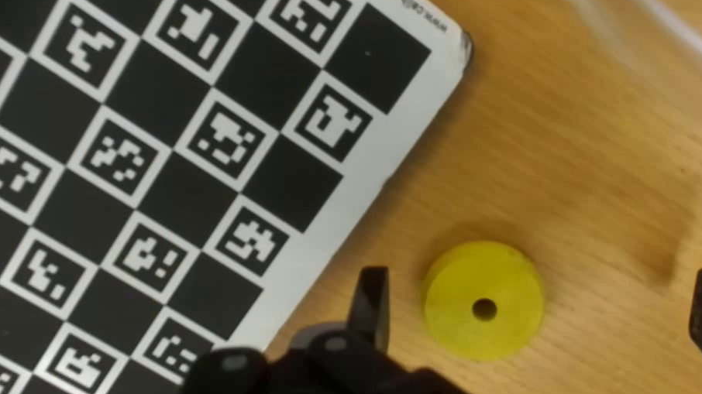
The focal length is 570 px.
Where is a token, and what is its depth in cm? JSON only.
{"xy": [483, 299], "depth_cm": 17.0}
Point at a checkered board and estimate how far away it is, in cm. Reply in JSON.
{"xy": [130, 190], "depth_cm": 15.1}
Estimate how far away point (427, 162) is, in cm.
16.1
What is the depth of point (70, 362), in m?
0.163
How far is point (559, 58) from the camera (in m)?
0.152
